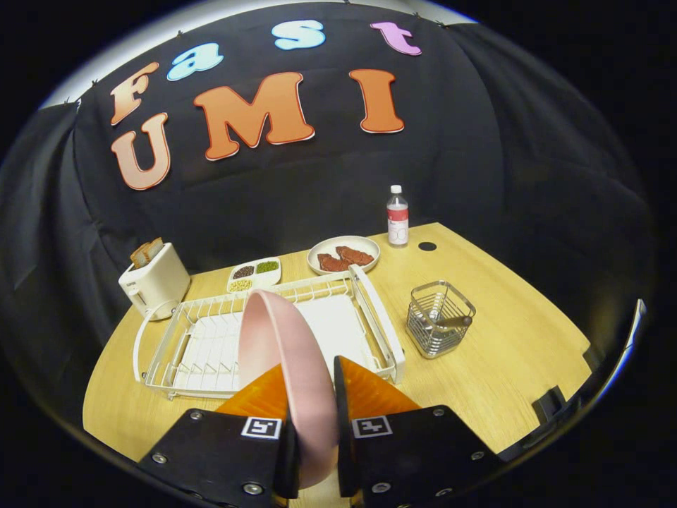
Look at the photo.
- distance to the spot at (x=321, y=141) minus distance to the spot at (x=182, y=397): 38.3 cm
- distance to the spot at (x=230, y=204) minus distance to the spot at (x=190, y=340): 29.0 cm
- distance to the spot at (x=494, y=178) minus distance to the spot at (x=321, y=266): 10.1 cm
- the spot at (x=321, y=141) to the spot at (x=378, y=141) straight line: 18.1 cm
- depth at the spot at (x=378, y=141): 65.4 cm
- measured distance the spot at (x=190, y=340) to the spot at (x=321, y=266): 38.7 cm
